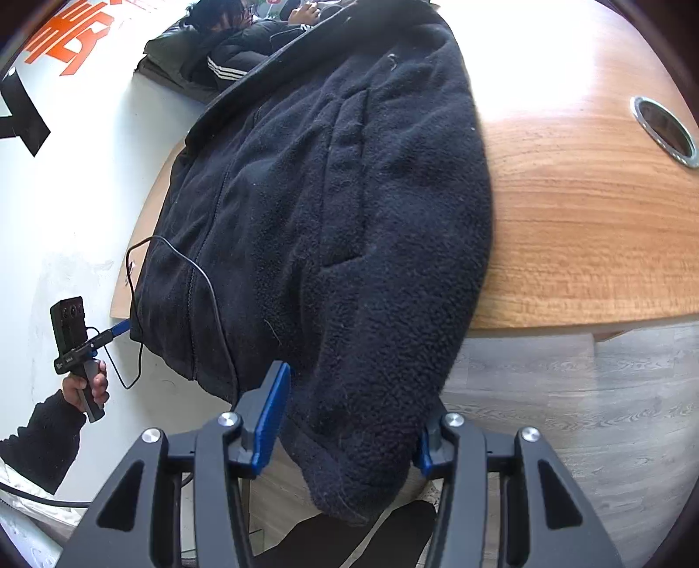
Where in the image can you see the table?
(589, 218)

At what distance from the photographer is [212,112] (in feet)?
1.19

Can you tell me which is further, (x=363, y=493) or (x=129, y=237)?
(x=129, y=237)

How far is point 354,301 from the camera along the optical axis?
0.12 m

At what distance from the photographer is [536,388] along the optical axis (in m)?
0.62

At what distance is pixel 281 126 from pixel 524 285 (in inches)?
9.92

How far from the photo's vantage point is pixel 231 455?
2.56 inches

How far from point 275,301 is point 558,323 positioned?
0.499 ft

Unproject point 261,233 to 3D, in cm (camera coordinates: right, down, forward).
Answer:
(-5.5, -4.5, 18.4)

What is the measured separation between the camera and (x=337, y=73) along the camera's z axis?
210 mm

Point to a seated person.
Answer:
[236, 39]

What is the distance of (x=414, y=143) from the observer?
124mm

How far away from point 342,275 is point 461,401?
32.17 inches

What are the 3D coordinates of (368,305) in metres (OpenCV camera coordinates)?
(0.012, 0.004, 0.113)

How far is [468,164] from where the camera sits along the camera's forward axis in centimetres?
10.9

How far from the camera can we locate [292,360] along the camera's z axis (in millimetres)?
152

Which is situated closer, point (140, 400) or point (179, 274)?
point (179, 274)

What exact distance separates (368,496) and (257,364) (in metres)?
0.11

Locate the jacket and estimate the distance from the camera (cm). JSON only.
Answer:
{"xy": [331, 209], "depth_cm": 14.8}

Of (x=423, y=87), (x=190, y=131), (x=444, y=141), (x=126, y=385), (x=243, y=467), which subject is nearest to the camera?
(x=243, y=467)
